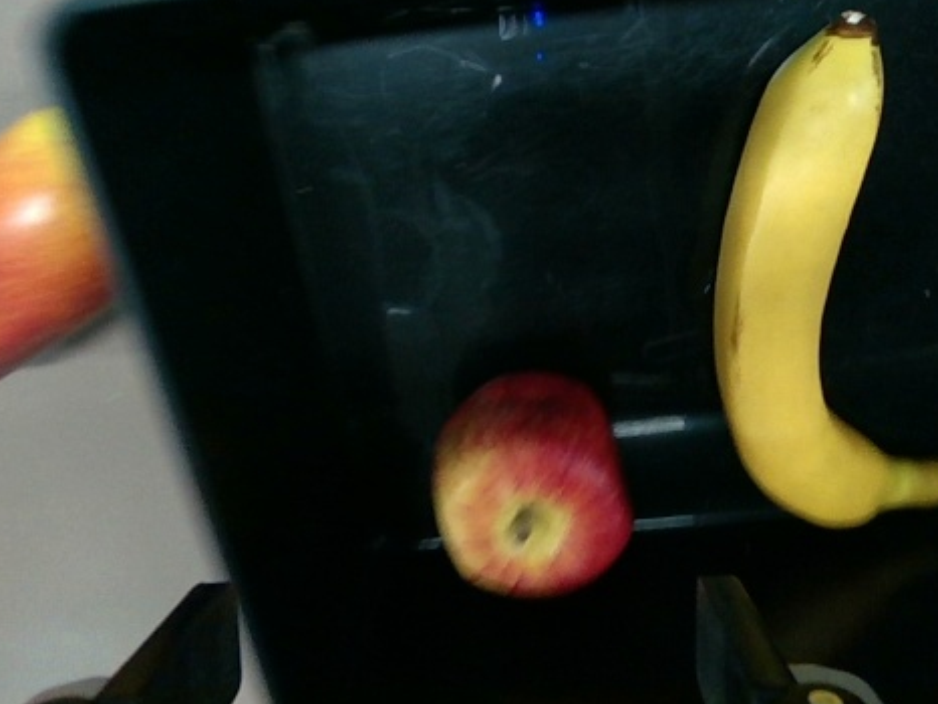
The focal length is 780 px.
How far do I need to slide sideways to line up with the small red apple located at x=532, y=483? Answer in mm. 14 right
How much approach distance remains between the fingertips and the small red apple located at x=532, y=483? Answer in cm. 8.7
